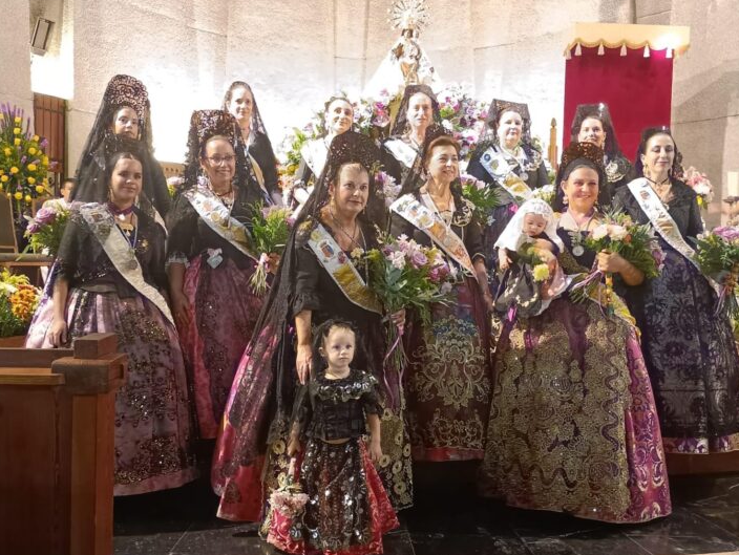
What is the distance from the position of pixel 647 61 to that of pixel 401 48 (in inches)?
119

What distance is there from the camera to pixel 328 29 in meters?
10.3

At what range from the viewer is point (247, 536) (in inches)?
126

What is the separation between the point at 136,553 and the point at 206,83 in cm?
779

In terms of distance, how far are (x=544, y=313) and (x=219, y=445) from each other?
165cm

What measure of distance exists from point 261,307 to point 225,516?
3.16 ft

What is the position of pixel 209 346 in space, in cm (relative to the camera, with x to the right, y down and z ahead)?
(-83, 36, 381)

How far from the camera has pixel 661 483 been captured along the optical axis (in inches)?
134

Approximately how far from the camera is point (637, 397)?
3.38 meters

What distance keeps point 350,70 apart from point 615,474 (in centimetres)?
827

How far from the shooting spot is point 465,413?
3576 millimetres

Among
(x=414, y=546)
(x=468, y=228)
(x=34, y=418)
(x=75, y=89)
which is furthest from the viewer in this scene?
(x=75, y=89)

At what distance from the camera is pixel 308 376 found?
3028mm

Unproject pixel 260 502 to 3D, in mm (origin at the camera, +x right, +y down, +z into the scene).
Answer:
(-484, 1001, 3278)

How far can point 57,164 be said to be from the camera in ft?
28.0

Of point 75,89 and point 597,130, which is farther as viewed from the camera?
point 75,89

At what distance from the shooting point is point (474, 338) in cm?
360

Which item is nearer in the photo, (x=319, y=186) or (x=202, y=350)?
(x=319, y=186)

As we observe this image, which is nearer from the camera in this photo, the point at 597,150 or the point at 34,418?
the point at 34,418

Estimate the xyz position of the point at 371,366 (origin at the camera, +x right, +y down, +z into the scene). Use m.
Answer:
(0.01, 0.39, 3.17)

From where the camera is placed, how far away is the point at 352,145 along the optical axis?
3.14m

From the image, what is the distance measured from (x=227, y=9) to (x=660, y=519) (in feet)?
28.2

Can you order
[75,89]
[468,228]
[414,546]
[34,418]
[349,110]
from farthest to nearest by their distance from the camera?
[75,89], [349,110], [468,228], [414,546], [34,418]
